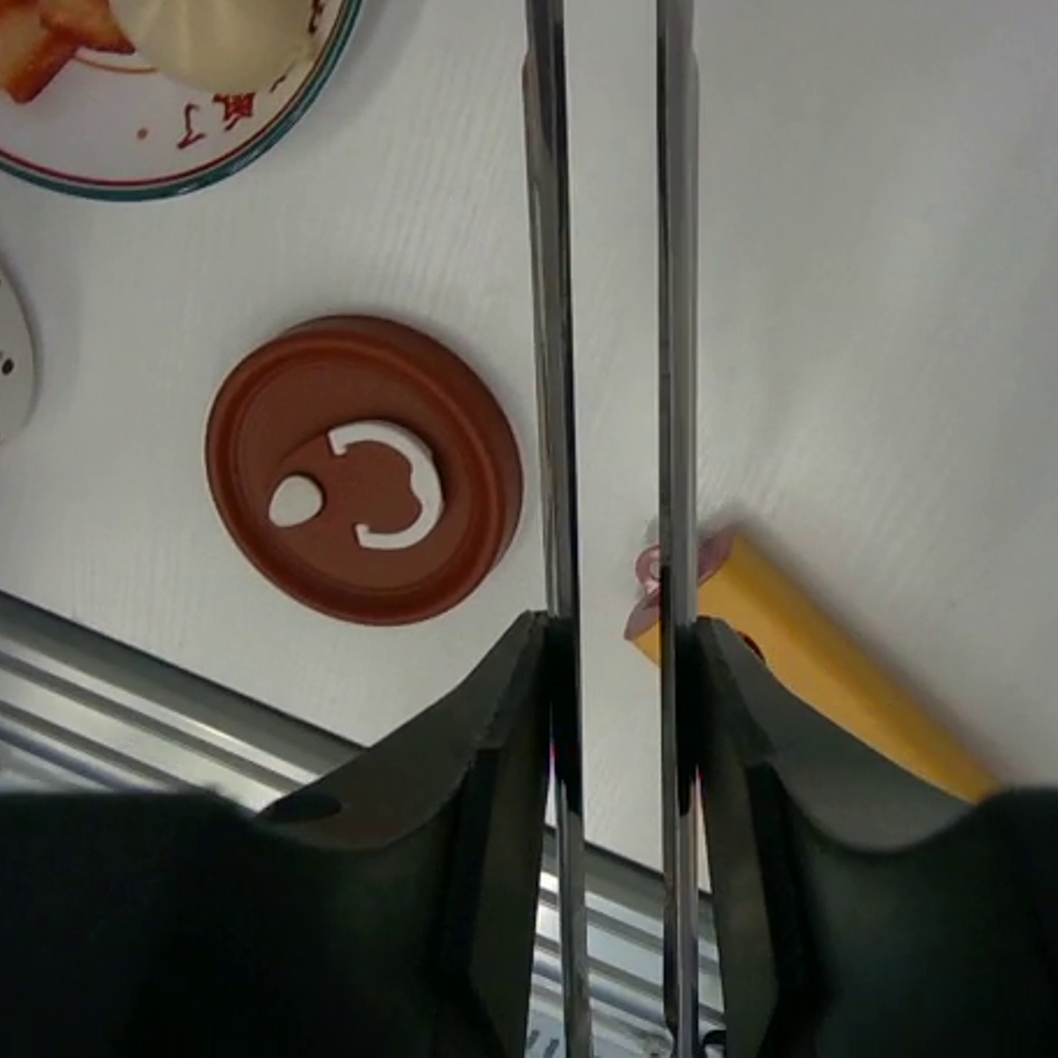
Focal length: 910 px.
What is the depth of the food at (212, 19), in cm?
24.2
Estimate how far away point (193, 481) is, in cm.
35.4
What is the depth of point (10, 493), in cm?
37.3
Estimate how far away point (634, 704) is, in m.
0.361
